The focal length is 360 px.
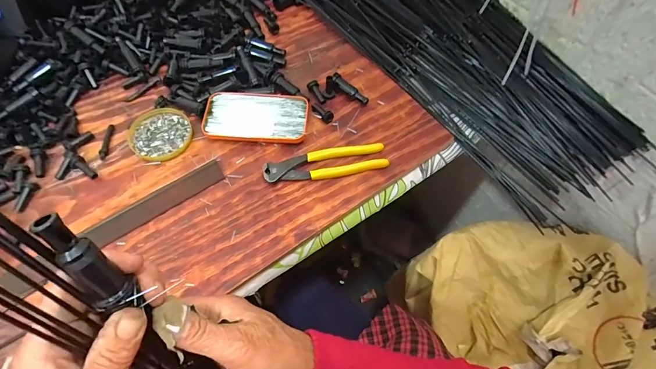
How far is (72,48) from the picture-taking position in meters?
0.559

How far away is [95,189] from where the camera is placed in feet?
1.561

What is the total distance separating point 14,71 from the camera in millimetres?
531

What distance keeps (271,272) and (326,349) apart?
20.1 centimetres

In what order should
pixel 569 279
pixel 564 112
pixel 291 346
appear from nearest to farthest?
pixel 291 346 → pixel 564 112 → pixel 569 279

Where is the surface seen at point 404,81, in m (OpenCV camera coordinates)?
(0.123, -0.165, 0.579)

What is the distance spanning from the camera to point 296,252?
46.5 cm

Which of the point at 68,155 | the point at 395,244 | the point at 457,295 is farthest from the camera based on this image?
the point at 395,244

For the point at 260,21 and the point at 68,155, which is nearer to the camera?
the point at 68,155

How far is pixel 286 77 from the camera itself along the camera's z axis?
0.573 meters

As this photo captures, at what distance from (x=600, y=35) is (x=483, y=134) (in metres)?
0.203

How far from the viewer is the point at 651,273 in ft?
2.082

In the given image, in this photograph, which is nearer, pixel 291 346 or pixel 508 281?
pixel 291 346

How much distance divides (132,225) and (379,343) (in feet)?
1.243

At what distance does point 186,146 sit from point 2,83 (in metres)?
0.283

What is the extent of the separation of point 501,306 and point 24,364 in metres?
0.704

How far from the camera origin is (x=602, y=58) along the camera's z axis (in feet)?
1.712

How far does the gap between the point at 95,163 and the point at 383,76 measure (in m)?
0.443

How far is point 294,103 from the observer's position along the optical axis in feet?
1.750

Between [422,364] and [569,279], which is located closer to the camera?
[422,364]

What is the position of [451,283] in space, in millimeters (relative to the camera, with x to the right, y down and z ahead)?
(229, 184, 670)

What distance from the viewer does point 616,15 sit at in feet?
1.583

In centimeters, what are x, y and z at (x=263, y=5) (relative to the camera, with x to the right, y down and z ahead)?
(-11.5, -31.7, 64.1)
